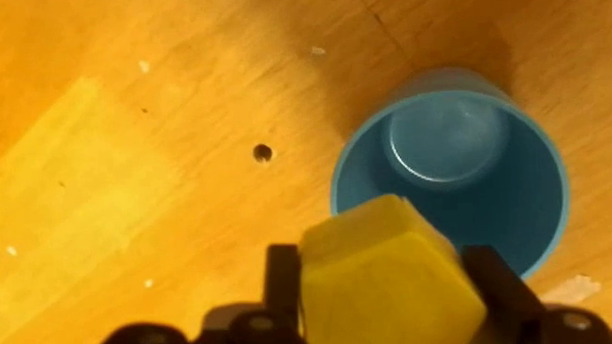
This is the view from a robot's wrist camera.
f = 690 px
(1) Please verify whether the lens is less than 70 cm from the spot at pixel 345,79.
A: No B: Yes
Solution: B
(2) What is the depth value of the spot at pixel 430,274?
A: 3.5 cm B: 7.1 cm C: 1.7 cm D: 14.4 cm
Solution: D
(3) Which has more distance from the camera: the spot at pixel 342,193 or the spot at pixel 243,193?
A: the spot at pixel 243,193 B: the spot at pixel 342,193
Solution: A
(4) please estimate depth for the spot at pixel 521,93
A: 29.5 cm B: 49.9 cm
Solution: A
